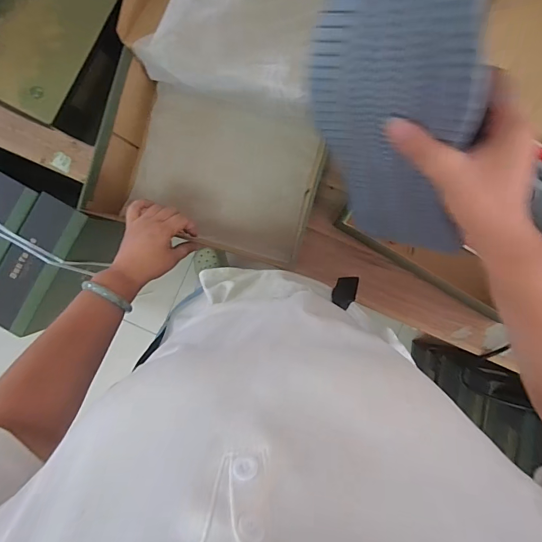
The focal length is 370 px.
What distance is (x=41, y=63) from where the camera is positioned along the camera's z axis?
503mm

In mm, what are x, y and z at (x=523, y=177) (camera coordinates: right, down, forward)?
(178, -67, 252)

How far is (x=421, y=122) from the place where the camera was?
0.235 metres

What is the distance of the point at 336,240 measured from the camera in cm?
62.3

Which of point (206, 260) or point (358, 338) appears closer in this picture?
point (358, 338)

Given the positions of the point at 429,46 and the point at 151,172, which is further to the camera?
the point at 151,172

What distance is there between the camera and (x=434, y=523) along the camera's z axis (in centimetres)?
18.7

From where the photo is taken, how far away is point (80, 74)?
52.5cm

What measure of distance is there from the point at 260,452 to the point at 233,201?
0.494m

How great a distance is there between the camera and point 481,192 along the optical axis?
248 mm

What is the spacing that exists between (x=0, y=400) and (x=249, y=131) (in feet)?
1.550

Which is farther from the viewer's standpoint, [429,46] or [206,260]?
[206,260]

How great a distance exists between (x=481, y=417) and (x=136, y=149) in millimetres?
960

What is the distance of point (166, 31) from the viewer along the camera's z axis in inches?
19.32

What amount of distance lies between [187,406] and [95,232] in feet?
2.677

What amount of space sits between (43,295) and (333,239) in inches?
28.31

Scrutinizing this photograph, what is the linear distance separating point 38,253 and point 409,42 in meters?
0.940

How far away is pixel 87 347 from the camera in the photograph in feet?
1.398

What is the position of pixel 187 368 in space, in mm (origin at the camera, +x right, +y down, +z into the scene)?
(-53, 60, 249)

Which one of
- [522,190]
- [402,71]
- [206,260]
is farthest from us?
[206,260]

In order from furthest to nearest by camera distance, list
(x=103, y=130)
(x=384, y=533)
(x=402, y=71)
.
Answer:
(x=103, y=130)
(x=402, y=71)
(x=384, y=533)

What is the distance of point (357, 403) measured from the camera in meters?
0.229

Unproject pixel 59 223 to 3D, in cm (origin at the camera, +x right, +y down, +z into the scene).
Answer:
(-49.8, -12.1, 88.3)
